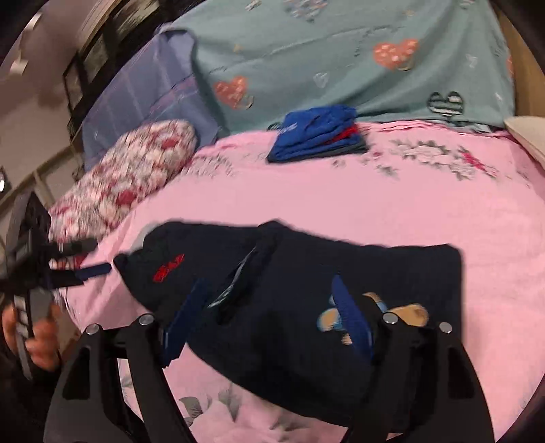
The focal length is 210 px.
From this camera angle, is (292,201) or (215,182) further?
(215,182)

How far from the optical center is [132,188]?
0.553 meters

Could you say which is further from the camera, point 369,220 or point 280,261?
point 369,220

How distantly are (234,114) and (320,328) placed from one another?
800mm

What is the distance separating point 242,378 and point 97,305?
28.8 cm

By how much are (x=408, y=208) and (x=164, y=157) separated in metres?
0.732

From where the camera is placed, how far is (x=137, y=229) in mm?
448

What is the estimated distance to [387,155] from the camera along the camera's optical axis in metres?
0.378

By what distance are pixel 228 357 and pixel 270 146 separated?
580 mm

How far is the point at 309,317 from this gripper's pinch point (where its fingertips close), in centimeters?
5.4

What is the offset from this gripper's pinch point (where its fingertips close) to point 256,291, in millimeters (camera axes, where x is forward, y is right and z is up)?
(61, -14, -28)

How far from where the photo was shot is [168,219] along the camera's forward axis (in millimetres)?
434

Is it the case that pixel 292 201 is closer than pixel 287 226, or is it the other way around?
pixel 287 226

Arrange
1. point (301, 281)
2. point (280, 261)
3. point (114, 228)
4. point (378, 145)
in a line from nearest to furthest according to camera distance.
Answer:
point (301, 281), point (280, 261), point (378, 145), point (114, 228)

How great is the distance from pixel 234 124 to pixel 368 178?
0.629 m

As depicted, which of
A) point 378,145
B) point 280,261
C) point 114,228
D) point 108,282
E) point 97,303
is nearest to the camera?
point 280,261

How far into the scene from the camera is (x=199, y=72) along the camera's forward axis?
0.625m

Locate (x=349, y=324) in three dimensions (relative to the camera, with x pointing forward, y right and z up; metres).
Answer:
(0.083, 0.036, -0.046)

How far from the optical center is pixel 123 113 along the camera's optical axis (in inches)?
33.91

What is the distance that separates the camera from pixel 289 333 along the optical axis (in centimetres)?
14.6

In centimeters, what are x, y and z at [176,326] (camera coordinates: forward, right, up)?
(7.1, -3.7, -4.1)

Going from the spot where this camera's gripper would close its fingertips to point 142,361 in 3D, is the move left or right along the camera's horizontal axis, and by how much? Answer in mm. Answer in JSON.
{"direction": "left", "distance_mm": 43}

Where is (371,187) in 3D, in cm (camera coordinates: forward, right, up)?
(31.3, 16.7, 5.8)

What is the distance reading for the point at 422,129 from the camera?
0.431 metres

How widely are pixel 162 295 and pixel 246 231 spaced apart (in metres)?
0.134

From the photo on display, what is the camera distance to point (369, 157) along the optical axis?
1.281ft

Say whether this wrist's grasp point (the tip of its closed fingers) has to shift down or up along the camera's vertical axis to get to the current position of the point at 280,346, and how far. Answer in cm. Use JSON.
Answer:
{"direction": "down", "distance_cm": 5.7}
